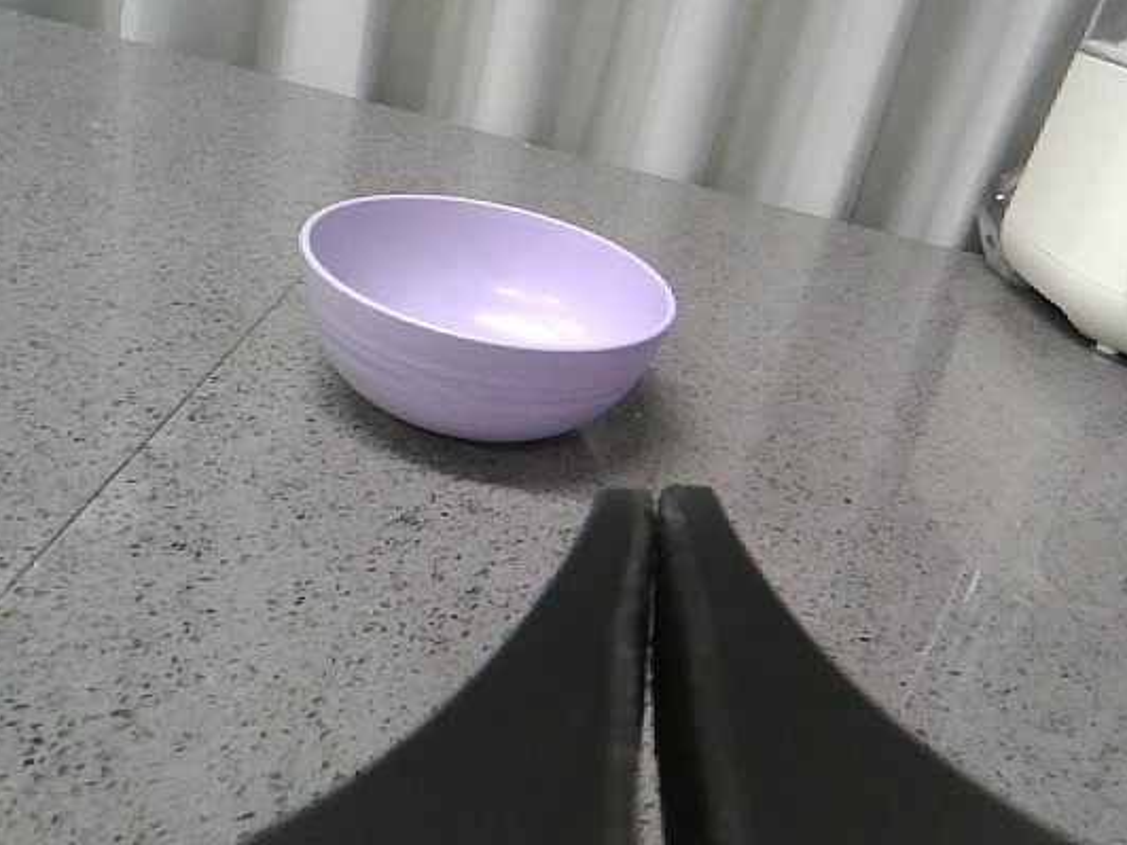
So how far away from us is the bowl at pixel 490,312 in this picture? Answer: 43.9cm
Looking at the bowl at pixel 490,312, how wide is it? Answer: 11.9cm
